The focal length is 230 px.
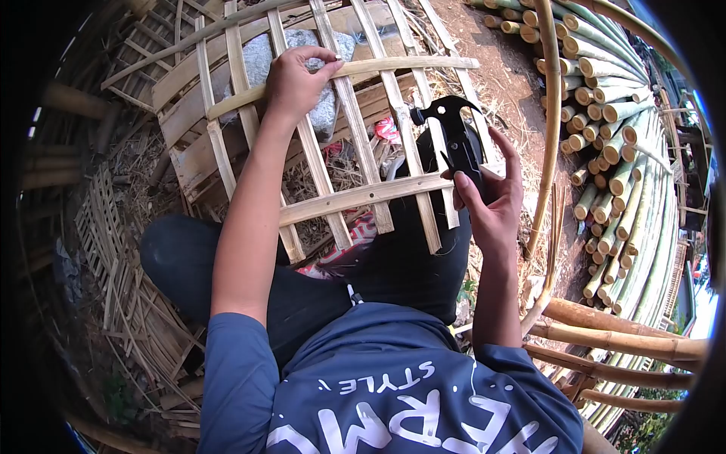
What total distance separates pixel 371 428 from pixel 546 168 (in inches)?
32.89

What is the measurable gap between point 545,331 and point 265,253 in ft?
3.255

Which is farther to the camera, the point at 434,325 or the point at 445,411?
the point at 434,325

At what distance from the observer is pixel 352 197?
31.5 centimetres

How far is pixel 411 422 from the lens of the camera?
6.73 inches

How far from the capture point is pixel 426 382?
0.240 metres

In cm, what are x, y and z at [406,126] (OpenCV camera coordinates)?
(5.4, -15.7, 30.9)

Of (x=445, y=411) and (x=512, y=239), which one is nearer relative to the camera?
(x=445, y=411)

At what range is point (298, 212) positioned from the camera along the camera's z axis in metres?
0.311

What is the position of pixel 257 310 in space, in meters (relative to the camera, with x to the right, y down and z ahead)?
(-0.140, 0.095, 0.257)

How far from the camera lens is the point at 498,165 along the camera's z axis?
849 millimetres

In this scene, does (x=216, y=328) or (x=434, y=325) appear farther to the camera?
(x=434, y=325)

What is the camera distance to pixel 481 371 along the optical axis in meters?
0.242

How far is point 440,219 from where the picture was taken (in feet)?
1.125

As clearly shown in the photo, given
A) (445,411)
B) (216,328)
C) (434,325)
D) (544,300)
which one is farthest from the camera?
(544,300)

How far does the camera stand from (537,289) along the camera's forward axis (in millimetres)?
884

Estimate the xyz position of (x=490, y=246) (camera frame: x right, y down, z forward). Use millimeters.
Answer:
(141, 14, 243)

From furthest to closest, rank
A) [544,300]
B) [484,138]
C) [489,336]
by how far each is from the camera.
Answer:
[484,138] > [544,300] > [489,336]

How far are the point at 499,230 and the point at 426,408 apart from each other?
21.2cm

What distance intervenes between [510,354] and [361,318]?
0.244 m

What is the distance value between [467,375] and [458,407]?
0.192 ft

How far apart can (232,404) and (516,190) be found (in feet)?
1.225

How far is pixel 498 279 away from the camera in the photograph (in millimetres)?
264
